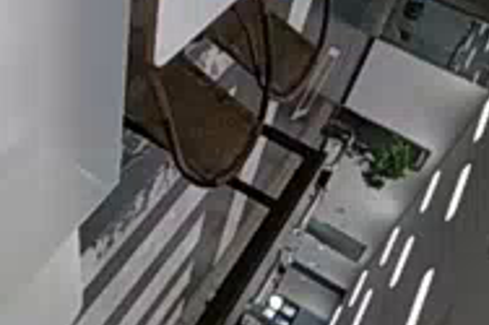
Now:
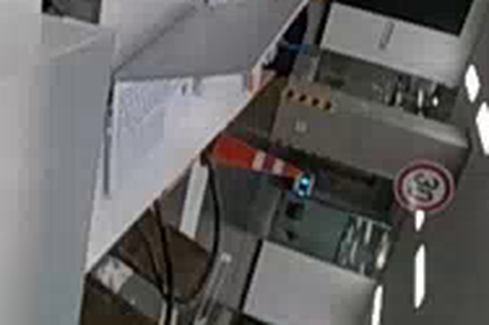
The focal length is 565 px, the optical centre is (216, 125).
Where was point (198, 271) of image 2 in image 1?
[301, 64]
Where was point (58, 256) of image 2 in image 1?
[96, 42]
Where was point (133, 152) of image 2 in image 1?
out of view
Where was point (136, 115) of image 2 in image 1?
out of view
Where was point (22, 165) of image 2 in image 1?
out of view
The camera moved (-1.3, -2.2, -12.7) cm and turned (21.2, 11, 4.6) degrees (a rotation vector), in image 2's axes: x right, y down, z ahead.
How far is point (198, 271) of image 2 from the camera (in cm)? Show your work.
In image 1: (301, 64)
Lens distortion: small
With the camera's turn undone = (301, 64) rotated by (-21.2, -11, -4.6) degrees = (195, 274)
Shift in x = 195 - 198 = -3 px, too small to triangulate
Depth by eye: about 209.2 cm
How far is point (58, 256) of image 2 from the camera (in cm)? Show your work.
In image 1: (96, 42)
Lens distortion: small
With the camera's turn undone = (96, 42) rotated by (-21.2, -11, -4.6) degrees = (-26, 271)
Shift in x = -26 - 58 = -84 px
Pixels from centre = -26 - 216 = -242 px
Depth = (focal length * move right - pixels from centre * move ahead) / shift = (565 * (-1.3) - (-242) * (-12.7)) / (-84) = (-734.5 - 3073.4) / (-84) = -3807.9 / (-84) = 45.3 cm
